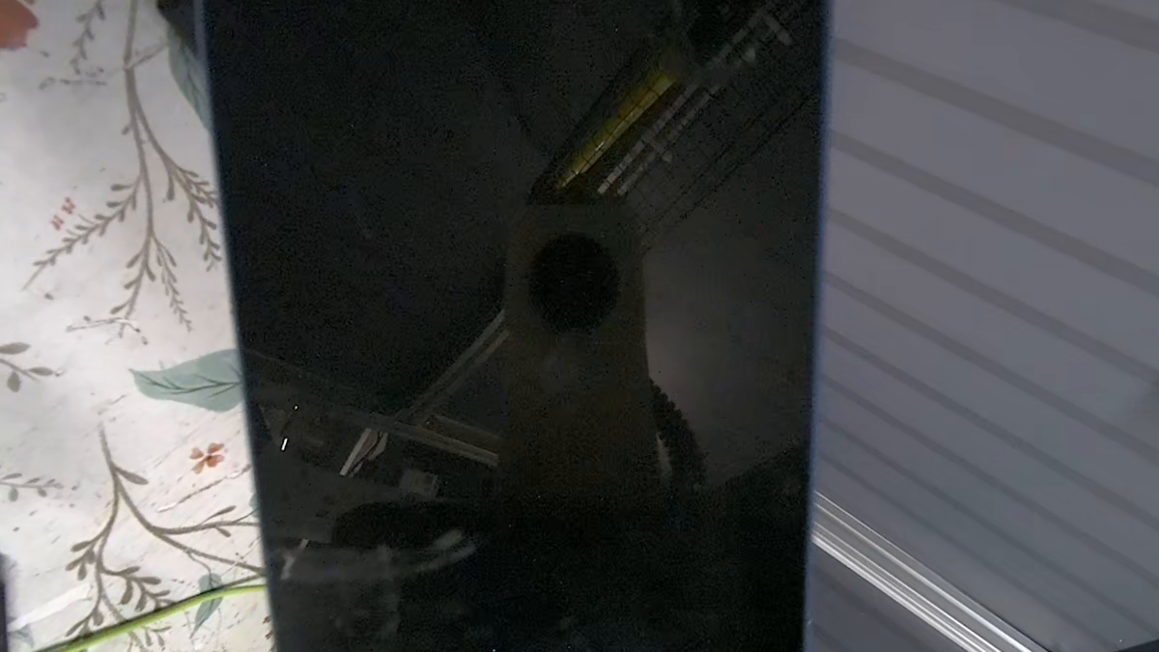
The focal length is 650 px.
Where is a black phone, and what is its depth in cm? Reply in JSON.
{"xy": [517, 64], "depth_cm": 6.7}
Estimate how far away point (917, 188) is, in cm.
43.8
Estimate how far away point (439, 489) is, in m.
0.077
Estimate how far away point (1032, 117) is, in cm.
36.3
